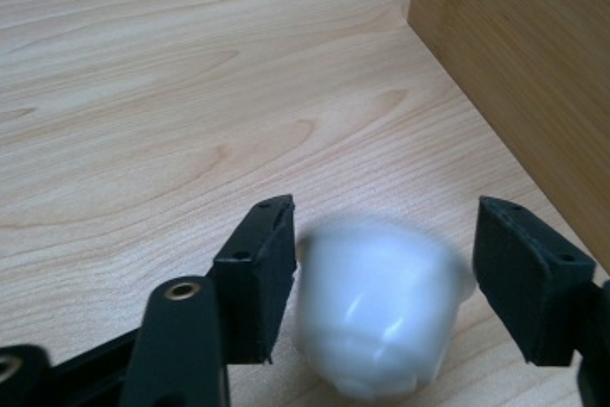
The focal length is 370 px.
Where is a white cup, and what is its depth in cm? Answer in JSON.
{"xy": [387, 284], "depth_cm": 7.2}
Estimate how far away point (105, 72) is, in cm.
18.5
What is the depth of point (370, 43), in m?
0.204
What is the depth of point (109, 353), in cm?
6.1
